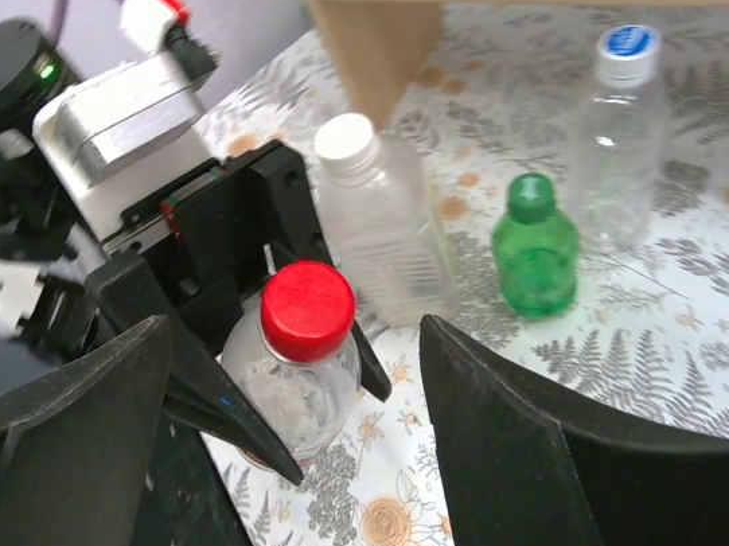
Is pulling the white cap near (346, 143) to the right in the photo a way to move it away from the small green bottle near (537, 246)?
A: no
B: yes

A

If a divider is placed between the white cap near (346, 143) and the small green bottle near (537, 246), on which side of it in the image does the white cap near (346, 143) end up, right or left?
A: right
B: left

B

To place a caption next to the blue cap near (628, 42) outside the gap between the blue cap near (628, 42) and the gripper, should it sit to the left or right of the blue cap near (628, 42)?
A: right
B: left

A

